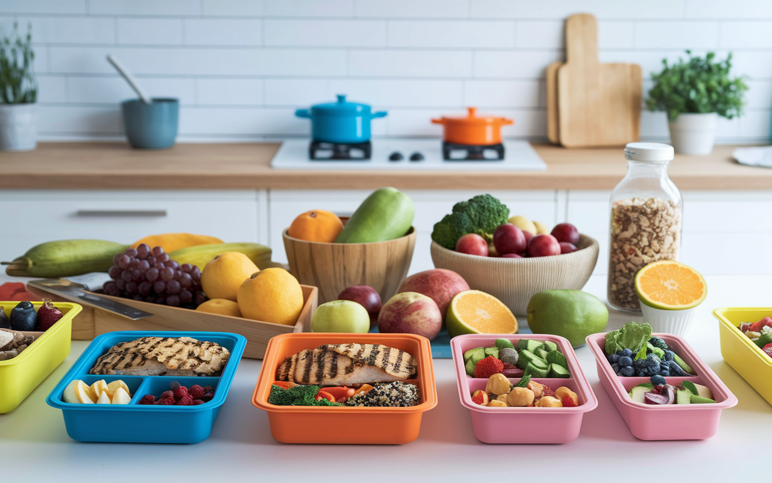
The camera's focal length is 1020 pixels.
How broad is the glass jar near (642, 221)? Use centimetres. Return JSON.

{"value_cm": 9.1}

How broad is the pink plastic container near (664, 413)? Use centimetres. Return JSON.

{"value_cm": 12.9}

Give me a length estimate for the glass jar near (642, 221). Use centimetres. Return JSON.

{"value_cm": 21.9}

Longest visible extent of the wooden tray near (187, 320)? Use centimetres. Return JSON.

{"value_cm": 33.9}

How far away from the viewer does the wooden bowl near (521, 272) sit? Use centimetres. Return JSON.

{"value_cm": 130.8}

